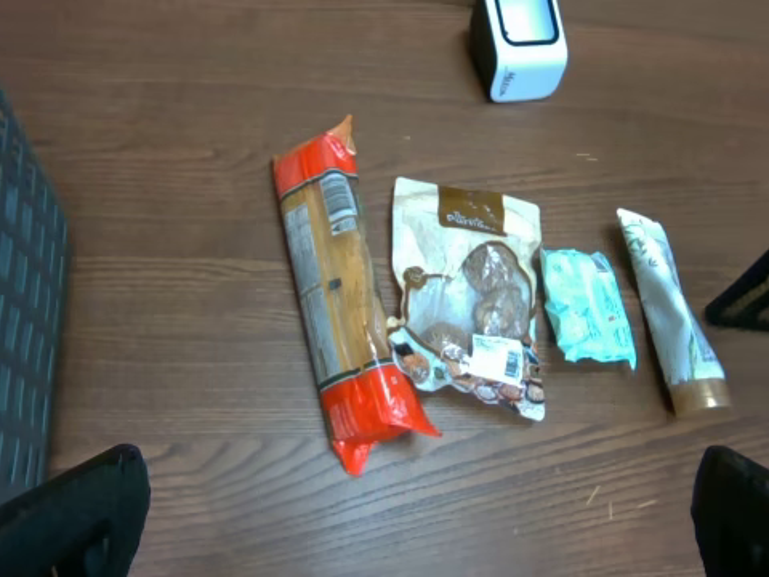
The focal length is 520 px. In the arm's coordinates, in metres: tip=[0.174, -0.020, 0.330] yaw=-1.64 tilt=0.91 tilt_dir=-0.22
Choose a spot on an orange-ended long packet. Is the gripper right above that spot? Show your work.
Orange-ended long packet: pixel (369, 398)
Going straight down, the gripper lands at: (321, 518)
Gap right in the picture ≈ 0.026 m
Gap up in the picture ≈ 0.082 m
Picture right, in the arm's axes = (cos(yaw), sin(yaw)) = (cos(-1.64), sin(-1.64)) = (-0.069, -0.998)
Picture up, in the arm's axes = (-sin(yaw), cos(yaw)) = (0.998, -0.069)
Move = gap right × picture right + gap up × picture up = 0.026 × (-0.069, -0.998) + 0.082 × (0.998, -0.069) = (0.080, -0.032) m
New position = tip + move = (0.174, -0.020) + (0.080, -0.032) = (0.254, -0.052) m
Distance to move = √(0.080² + (-0.032)²) = 0.086 m
Lined up (within 0.02 m)? 0.086 ≥ 0.02, so no
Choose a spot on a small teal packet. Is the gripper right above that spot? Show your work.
Small teal packet: pixel (582, 294)
Going straight down, the gripper lands at: (321, 518)
Gap right in the picture ≈ 0.226 m
Gap up in the picture ≈ 0.197 m
Picture right, in the arm's axes = (cos(yaw), sin(yaw)) = (cos(-1.64), sin(-1.64)) = (-0.069, -0.998)
Picture up, in the arm's axes = (-sin(yaw), cos(yaw)) = (0.998, -0.069)
Move = gap right × picture right + gap up × picture up = 0.226 × (-0.069, -0.998) + 0.197 × (0.998, -0.069) = (0.181, -0.239) m
New position = tip + move = (0.174, -0.020) + (0.181, -0.239) = (0.355, -0.259) m
Distance to move = √(0.181² + (-0.239)²) = 0.300 m
Lined up (within 0.02 m)? 0.300 ≥ 0.02, so no
